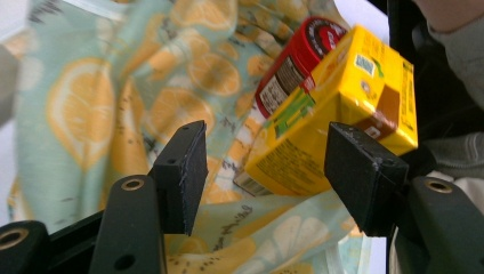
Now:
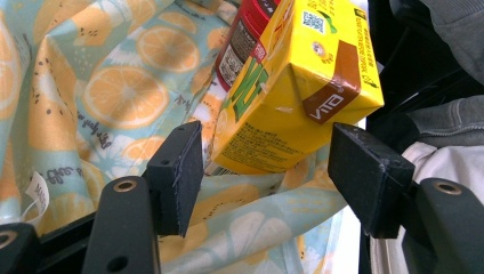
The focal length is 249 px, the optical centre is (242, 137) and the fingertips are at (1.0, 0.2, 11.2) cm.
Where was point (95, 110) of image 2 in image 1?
[152, 127]
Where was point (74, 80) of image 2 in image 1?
[142, 110]
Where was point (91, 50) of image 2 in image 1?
[156, 84]
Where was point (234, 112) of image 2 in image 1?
[275, 131]
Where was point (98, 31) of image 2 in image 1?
[164, 69]
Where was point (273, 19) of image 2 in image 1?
[327, 58]
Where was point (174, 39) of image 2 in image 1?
[218, 64]
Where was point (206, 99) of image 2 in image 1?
[247, 123]
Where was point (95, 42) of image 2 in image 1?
[160, 77]
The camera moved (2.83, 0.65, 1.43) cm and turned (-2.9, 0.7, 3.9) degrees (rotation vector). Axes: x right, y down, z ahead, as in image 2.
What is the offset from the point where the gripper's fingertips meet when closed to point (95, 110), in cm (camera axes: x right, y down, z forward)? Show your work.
Match in image 1: (152, 127)
Lens distortion: small
Corrected for the turn = (152, 127) rotated by (2.9, -0.7, -3.9) degrees = (147, 121)
Shift in x = 147 − 95 = 52 px
Pixels from centre = 147 − 242 = -95 px
Depth = (focal length × move right − pixels from centre × move ahead) ÷ shift = (249 × 2.83 − (-95) × 1.43) ÷ 52 = (704.67 − (-135.85)) ÷ 52 = 840.52 ÷ 52 = 16.2 cm
Right of the camera = (x − centre x) × depth ÷ focal length = (95 − 242) × 16.2 ÷ 249 = -9.6 cm
Down from the camera = (y − centre y) × depth ÷ focal length = (110 − 137) × 16.2 ÷ 249 = -1.8 cm
Offset = (right, down, depth) − fingertips = (-9.6, -1.8, 16.2) − (1.0, 0.2, 11.2) = (-10.6, -2.0, 5.0) cm
Is that point where the fingertips would close? no
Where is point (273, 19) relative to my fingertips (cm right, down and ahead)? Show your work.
Match in image 1: (327, 58)
Lens distortion: small
Corrected for the turn = (327, 58) rotated by (2.9, -0.7, -3.9) degrees = (319, 39)
Shift in x = 319 − 273 = 46 px
Pixels from centre = 319 − 242 = 77 px
Depth = (focal length × move right − pixels from centre × move ahead) ÷ shift = (249 × 2.83 − 77 × 1.43) ÷ 46 = (704.67 − 110.11) ÷ 46 = 594.56 ÷ 46 = 12.9 cm
Right of the camera = (x − centre x) × depth ÷ focal length = (273 − 242) × 12.9 ÷ 249 = 1.6 cm
Down from the camera = (y − centre y) × depth ÷ focal length = (19 − 137) × 12.9 ÷ 249 = -6.1 cm
Offset = (right, down, depth) − fingertips = (1.6, -6.1, 12.9) − (1.0, 0.2, 11.2) = (0.6, -6.3, 1.7) cm
Is that point where the fingertips would close? no
